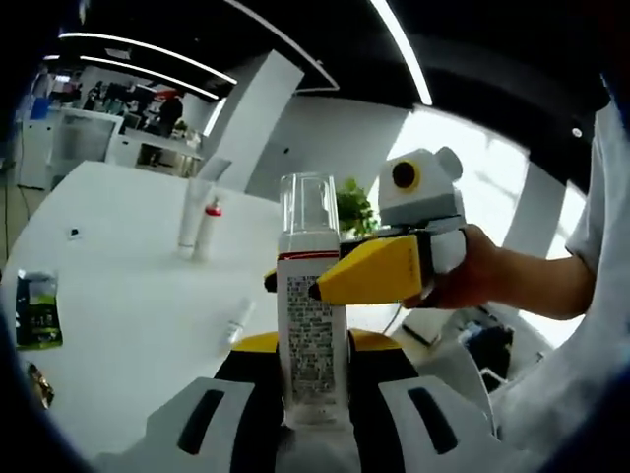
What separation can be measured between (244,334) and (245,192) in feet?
12.248

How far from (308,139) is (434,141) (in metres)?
1.944

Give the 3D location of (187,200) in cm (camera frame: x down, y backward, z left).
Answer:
(-7.4, -36.5, 27.0)

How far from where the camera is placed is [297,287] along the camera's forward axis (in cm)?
8.6

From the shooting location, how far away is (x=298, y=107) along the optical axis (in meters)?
3.328

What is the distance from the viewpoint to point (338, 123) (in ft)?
9.470

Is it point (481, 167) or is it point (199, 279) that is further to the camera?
point (481, 167)

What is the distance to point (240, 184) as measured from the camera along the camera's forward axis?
2959mm

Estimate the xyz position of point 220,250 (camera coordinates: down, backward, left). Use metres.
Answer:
(0.039, -0.527, 0.270)

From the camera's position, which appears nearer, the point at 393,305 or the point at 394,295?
the point at 394,295

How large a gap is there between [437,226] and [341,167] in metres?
2.853

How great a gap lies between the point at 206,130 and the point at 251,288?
228.83 inches

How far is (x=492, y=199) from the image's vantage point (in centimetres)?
173.1

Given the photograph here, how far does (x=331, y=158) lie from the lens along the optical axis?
9.533ft

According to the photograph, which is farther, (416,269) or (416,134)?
(416,134)

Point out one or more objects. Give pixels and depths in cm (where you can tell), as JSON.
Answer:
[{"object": "green plant", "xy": [356, 205], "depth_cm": 114.0}, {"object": "small clear tube", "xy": [239, 320]}, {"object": "red-capped bottle", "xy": [209, 225], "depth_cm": 42.0}, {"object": "white table", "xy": [118, 286]}, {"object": "white tube", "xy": [189, 215], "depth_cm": 37.8}, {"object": "white bottle", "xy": [313, 325], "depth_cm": 8.1}]

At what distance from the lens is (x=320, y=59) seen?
2.347 meters

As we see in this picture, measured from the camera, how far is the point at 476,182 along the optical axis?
6.058 ft
